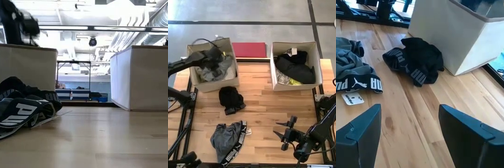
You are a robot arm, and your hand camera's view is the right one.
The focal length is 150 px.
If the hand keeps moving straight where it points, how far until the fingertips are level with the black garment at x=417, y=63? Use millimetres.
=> Approx. 337mm.
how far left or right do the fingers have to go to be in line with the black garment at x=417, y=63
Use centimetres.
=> Probably 4.3cm right.
